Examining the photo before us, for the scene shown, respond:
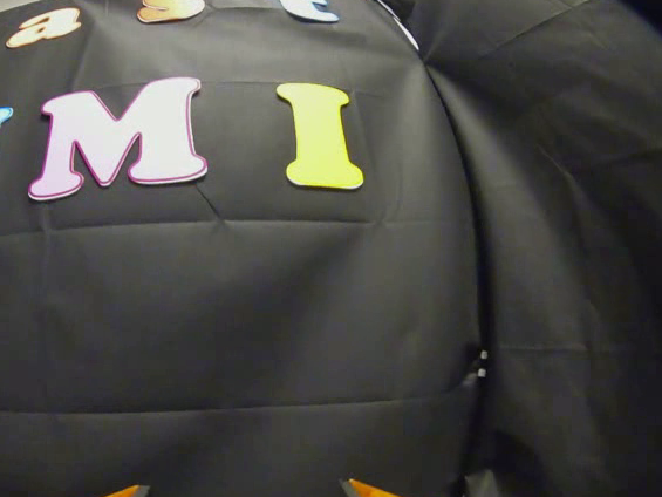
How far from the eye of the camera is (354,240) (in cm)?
76.7

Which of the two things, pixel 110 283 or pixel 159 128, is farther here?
pixel 159 128

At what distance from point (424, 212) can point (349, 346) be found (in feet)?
1.234

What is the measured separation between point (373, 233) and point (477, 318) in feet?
1.073

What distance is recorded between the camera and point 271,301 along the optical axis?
69.4 cm

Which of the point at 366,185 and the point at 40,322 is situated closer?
the point at 40,322

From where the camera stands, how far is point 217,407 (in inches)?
24.21

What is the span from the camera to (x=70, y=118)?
0.638m

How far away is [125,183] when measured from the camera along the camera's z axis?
655 mm

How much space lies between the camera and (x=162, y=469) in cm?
54.6

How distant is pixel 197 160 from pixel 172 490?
766 mm

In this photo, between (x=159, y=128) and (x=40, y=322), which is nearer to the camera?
(x=40, y=322)

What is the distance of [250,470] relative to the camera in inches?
23.57

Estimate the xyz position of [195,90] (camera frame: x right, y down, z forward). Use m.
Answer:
(-0.270, -0.420, 0.737)

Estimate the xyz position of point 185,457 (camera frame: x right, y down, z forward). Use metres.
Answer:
(-0.261, 0.449, 0.568)

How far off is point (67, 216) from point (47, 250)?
0.088 m

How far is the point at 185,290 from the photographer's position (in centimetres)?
65.1

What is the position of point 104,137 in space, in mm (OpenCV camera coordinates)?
(-443, -292, 656)

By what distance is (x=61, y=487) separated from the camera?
45.7cm

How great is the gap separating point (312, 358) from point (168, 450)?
351 millimetres

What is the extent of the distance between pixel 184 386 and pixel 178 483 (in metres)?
0.239
